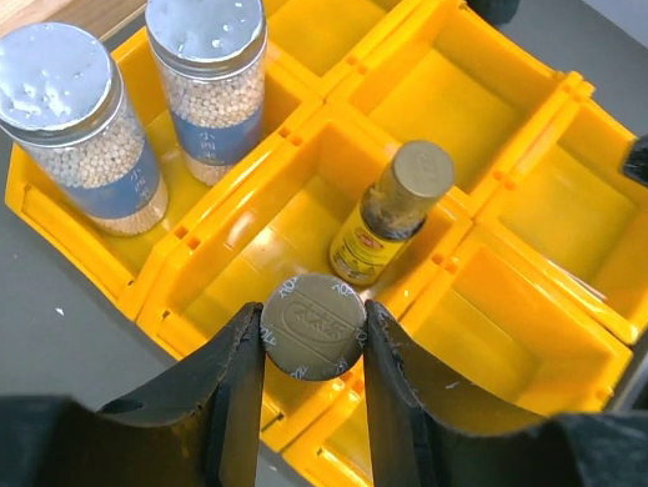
Estimate the true distance between the surface at (x=618, y=266) and the surface at (x=75, y=221).
Answer:
Approximately 38.0 cm.
From the viewpoint of this shot, is the surface at (x=505, y=396) under 78 cm away? (yes/no)
Answer:
Yes.
From where the camera sits, does the surface at (x=197, y=381) lie nearer than the surface at (x=638, y=252)? (yes/no)
Answer:
Yes.
Compute the depth of the surface at (x=391, y=66) in camera coordinates.
Answer:
Approximately 35.1 cm.
How far apart, point to point, are the surface at (x=391, y=66) and the surface at (x=505, y=396)?
Answer:
Approximately 24.8 cm.
Compute the depth of the surface at (x=75, y=221) in camera coordinates.
Answer:
Approximately 30.2 cm.
What's the depth of the surface at (x=618, y=266) in this frame?
Answer:
Approximately 36.2 cm.
What distance separates the surface at (x=269, y=132) from the camera?
Answer:
Approximately 34.9 cm.
